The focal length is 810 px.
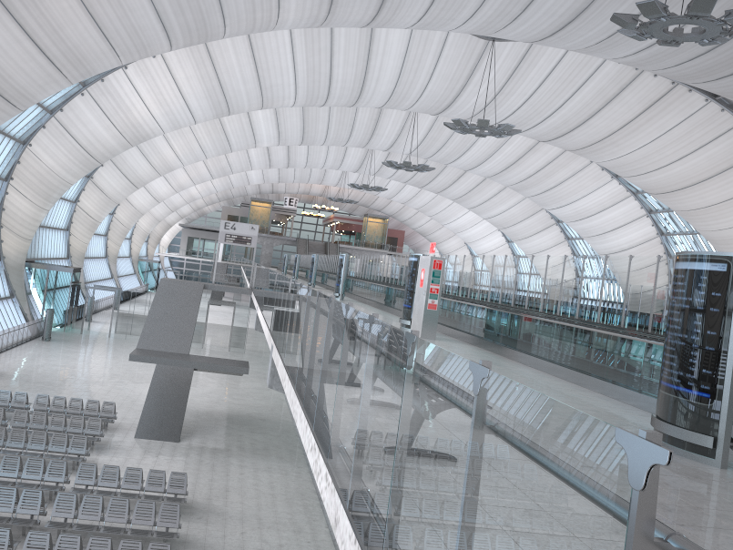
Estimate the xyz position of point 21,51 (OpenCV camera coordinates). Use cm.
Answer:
(-1156, -749, 2633)

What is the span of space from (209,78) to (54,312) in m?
18.4

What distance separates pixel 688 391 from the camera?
7.53 m

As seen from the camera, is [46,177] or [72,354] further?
[46,177]

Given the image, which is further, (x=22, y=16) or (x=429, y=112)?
(x=429, y=112)

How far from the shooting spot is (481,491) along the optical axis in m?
2.30

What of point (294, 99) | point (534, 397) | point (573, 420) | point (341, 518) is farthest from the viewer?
point (294, 99)

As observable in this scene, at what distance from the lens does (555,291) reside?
58.8 ft

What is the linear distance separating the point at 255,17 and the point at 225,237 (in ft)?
28.5

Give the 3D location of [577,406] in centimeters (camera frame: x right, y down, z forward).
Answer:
(256, 159, 1000)

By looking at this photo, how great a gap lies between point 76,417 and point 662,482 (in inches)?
823

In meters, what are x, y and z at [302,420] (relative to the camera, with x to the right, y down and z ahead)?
(-0.57, 1.30, 7.25)

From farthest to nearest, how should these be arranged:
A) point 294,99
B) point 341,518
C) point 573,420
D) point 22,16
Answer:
1. point 294,99
2. point 22,16
3. point 341,518
4. point 573,420

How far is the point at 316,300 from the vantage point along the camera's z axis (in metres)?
7.29

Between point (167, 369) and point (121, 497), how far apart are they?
13666 mm

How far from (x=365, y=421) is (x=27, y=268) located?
50.4 m

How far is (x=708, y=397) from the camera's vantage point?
24.0ft

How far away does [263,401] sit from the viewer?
3575 centimetres

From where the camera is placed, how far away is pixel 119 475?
1942cm

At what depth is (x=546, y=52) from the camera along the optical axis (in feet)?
142

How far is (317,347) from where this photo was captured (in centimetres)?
673

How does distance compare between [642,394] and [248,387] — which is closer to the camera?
[642,394]

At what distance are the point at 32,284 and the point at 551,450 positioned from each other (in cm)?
5261
